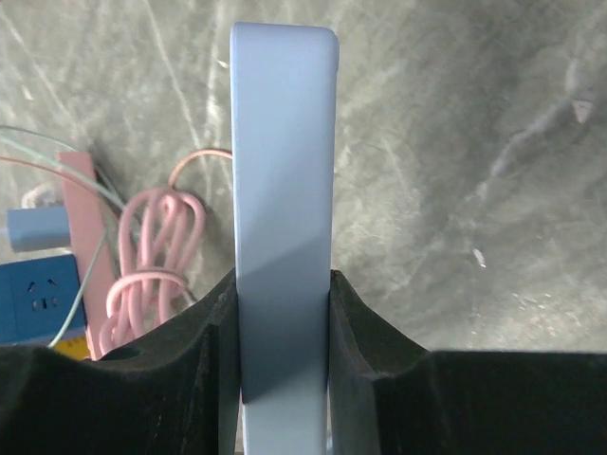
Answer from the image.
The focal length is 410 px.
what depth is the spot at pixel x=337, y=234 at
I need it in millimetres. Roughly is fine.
Looks like 239 mm.

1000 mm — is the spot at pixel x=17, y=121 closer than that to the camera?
yep

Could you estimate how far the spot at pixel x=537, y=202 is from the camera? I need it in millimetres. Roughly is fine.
Roughly 171 mm.

